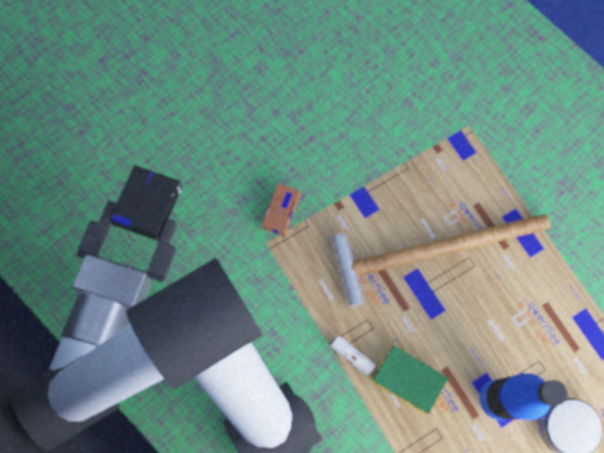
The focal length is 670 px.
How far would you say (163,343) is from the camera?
58.4 cm

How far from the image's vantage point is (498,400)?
0.888 metres

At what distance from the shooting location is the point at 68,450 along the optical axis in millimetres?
919

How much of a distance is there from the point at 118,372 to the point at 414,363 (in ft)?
1.505

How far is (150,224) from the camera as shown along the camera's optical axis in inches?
36.32

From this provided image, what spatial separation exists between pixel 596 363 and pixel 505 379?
206mm

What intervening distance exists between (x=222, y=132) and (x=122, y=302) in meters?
0.360

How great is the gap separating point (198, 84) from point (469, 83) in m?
0.454

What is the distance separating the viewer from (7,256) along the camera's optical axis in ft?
3.449

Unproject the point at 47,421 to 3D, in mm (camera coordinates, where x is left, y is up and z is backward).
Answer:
(305, -234, -807)

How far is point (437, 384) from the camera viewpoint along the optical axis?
38.02 inches

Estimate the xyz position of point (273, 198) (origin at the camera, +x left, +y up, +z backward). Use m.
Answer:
(0.044, 0.043, -1.049)

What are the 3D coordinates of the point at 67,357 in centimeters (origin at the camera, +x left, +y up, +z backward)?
(29.0, -16.3, -83.8)

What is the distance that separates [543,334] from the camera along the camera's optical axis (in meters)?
1.015

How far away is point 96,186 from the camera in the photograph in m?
1.084

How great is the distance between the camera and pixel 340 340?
0.993 metres
